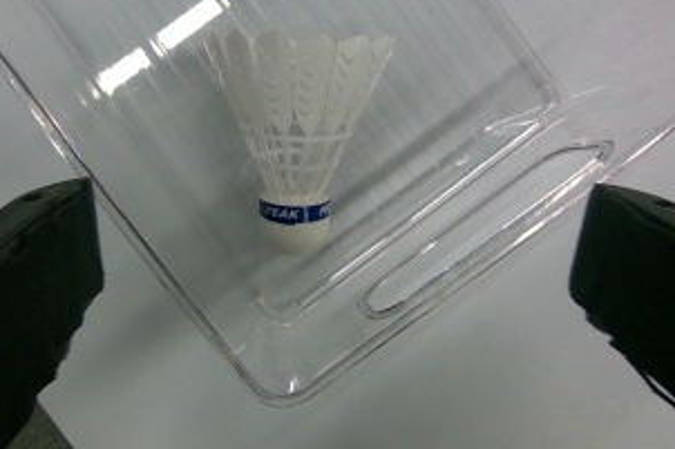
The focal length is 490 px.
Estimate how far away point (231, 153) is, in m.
0.196
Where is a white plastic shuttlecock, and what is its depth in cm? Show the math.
Location: (298, 83)
Opposite edges: (293, 253), (302, 39)
Apparent size = √((302 - 293)² + (253 - 39)²) = 214 px
True size ≈ 7.2 cm
Depth = focal length × true size / apparent size = 490 × 7.2 / 214 = 16.5 cm
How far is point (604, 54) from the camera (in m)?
0.202
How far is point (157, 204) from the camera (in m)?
0.195
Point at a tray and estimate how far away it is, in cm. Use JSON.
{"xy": [564, 45], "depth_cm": 20.2}
